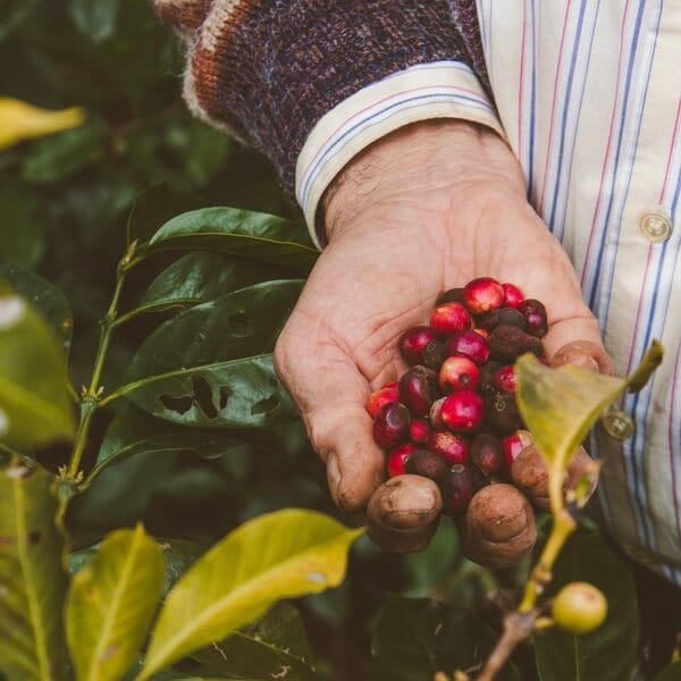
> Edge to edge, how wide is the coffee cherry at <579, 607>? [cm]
1.3 centimeters
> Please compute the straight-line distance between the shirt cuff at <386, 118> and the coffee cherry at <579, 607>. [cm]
31.6 centimeters
